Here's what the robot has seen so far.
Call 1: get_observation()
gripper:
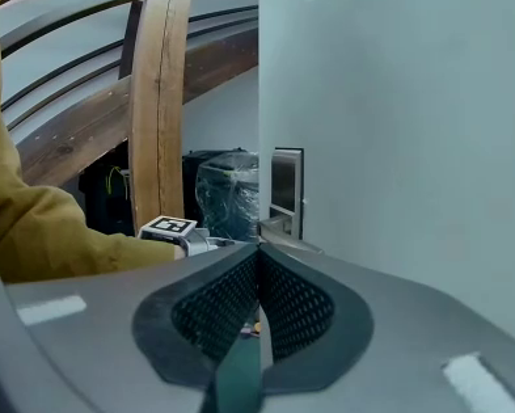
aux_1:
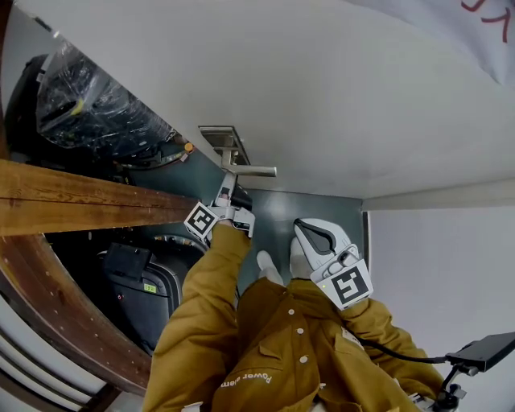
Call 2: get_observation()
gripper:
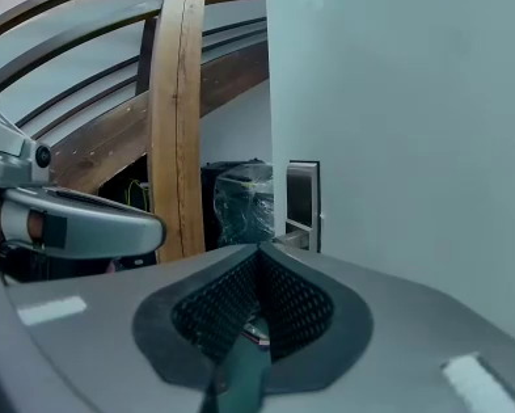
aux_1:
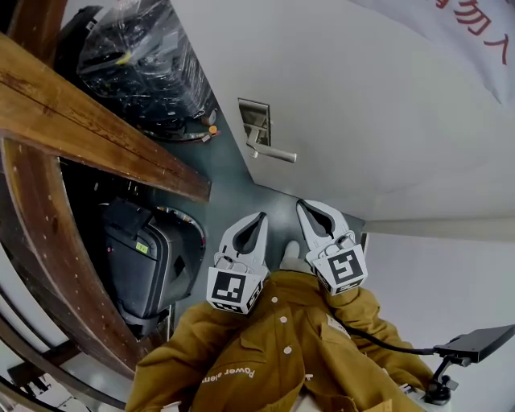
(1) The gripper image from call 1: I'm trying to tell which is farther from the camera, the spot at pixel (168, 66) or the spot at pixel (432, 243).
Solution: The spot at pixel (168, 66).
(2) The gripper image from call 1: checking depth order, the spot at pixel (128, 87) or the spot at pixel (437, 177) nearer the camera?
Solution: The spot at pixel (437, 177).
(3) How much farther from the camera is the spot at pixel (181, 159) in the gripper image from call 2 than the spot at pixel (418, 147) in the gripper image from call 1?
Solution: 42.3 cm.
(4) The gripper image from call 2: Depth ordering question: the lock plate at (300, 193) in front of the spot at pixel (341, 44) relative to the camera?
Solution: No.
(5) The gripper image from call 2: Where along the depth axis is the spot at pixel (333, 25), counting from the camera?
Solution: 18.0 cm.
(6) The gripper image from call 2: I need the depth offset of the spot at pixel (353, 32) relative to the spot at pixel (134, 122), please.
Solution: -39.4 cm.
